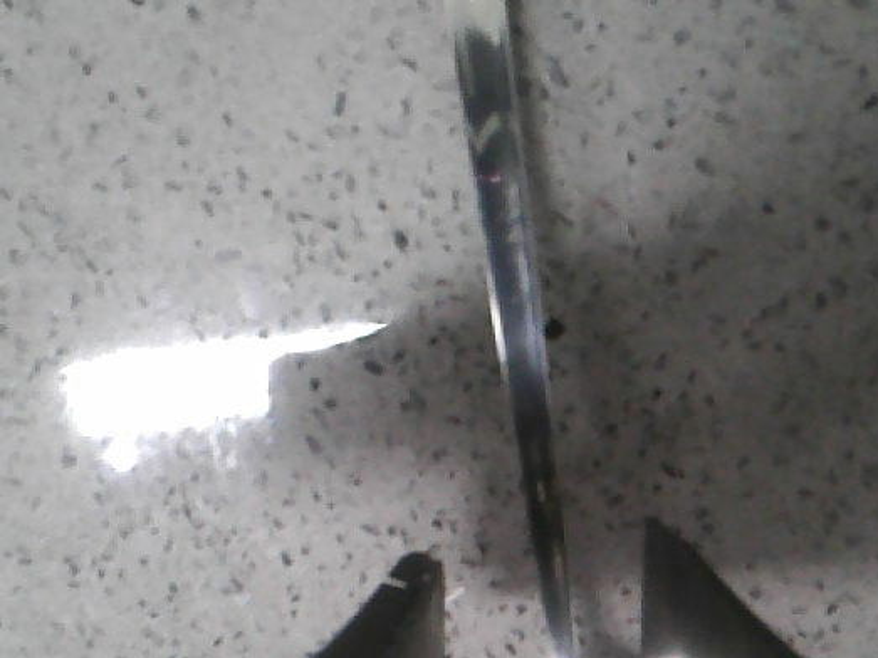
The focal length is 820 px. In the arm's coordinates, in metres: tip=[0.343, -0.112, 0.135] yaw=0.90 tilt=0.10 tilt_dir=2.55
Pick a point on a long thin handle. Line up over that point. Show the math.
Long thin handle: pixel (509, 269)
Spot straight below the gripper: (552, 537)
Offset right in the picture ≈ -0.006 m
Offset up in the picture ≈ 0.045 m
Picture right, in the arm's axes = (cos(yaw), sin(yaw)) = (cos(0.90), sin(0.90)) = (0.622, 0.783)
Picture up, in the arm's axes = (-sin(yaw), cos(yaw)) = (-0.783, 0.622)
Move = offset right × picture right + offset up × picture up = -0.006 × (0.622, 0.783) + 0.045 × (-0.783, 0.622) = (-0.039, 0.023) m
Goal = tip + move = (0.343, -0.112) + (-0.039, 0.023) = (0.304, -0.089) m
Distance to move = √((-0.039)² + 0.023²) = 0.045 m
Lined up to begin with (within 0.02 m)? 0.045 ≥ 0.02, so no
